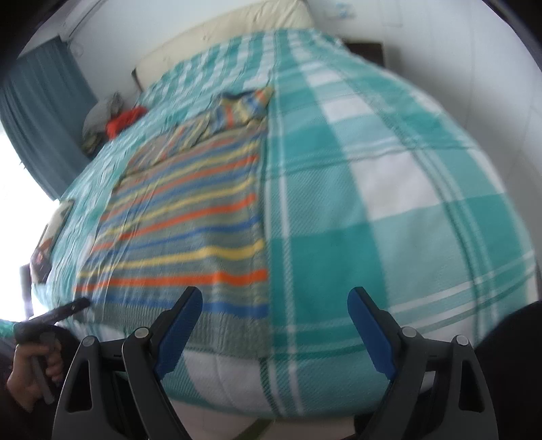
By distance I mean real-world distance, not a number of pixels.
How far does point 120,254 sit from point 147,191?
0.124m

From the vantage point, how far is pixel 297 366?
0.132 metres

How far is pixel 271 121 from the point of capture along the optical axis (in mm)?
314

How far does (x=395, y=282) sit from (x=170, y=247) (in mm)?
221

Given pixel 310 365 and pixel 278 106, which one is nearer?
pixel 310 365

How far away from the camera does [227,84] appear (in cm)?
68.8

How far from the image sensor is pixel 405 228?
14.9cm

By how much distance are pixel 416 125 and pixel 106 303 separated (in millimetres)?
484

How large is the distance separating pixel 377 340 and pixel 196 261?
16.9 centimetres

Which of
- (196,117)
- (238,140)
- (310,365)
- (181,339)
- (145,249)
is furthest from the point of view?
(196,117)

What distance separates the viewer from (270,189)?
0.219 m

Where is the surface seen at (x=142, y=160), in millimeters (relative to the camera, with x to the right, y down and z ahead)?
(-322, -176, 417)

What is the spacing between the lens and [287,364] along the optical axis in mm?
135

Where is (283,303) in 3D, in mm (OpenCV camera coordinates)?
(8, 53, 152)

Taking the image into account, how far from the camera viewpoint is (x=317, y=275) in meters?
0.155

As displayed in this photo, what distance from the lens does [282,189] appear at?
0.702 feet

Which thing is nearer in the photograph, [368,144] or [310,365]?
[310,365]

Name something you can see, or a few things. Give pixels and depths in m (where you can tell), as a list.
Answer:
- sweater [189, 223]: 0.223 m
- cream headboard [220, 34]
